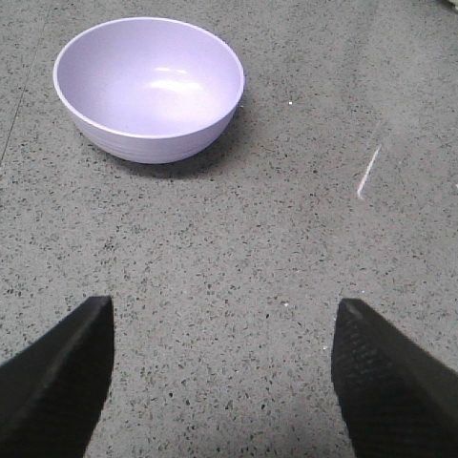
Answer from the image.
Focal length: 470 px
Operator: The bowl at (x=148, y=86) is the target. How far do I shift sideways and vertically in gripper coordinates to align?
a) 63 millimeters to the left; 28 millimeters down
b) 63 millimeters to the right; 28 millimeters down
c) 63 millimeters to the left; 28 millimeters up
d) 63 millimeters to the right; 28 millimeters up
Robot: c)
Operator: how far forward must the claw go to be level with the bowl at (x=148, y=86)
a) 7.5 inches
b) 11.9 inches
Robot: b)
